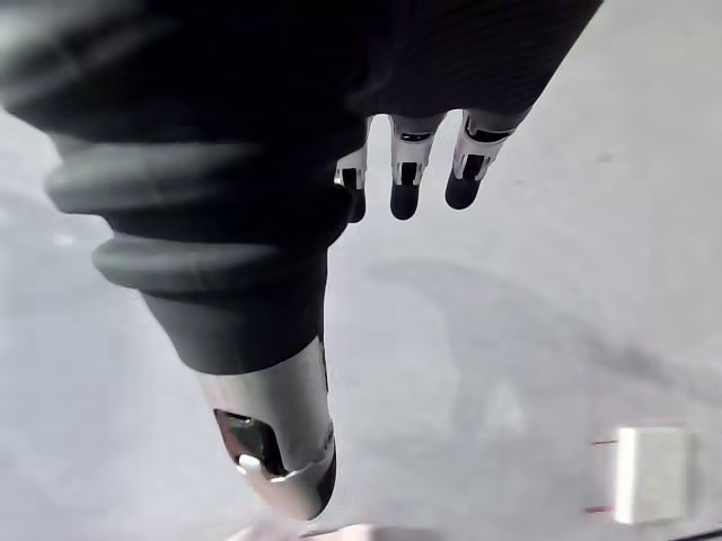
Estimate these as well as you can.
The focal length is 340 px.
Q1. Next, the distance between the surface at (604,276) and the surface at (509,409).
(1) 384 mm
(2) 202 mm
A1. (2)

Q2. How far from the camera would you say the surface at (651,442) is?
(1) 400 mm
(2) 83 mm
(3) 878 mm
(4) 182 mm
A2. (1)

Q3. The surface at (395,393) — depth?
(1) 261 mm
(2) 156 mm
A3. (1)

